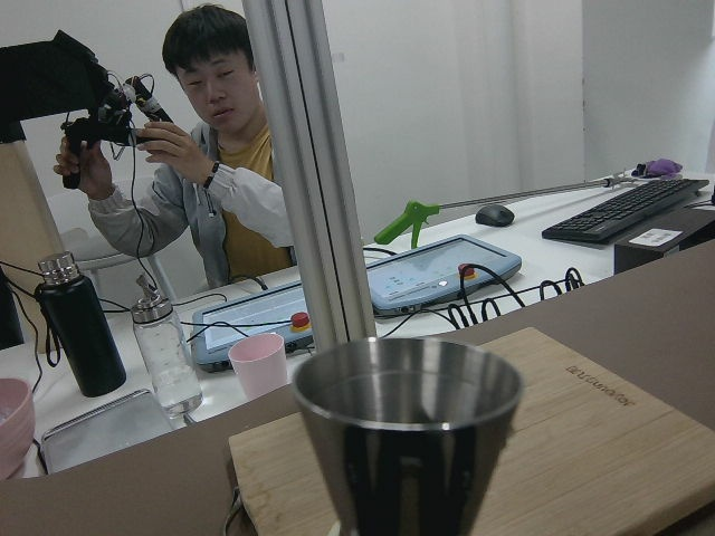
Between the point at (480, 173) and the point at (541, 39), the one lying at greater depth is the point at (480, 173).
Between the point at (372, 41) and the jigger at (407, 430), the one lying at greater depth is the point at (372, 41).
Between the point at (533, 40) and the point at (469, 363), the one lying at greater depth is the point at (533, 40).
Between the point at (184, 219) and the point at (87, 289), the one lying at greater depth is the point at (184, 219).
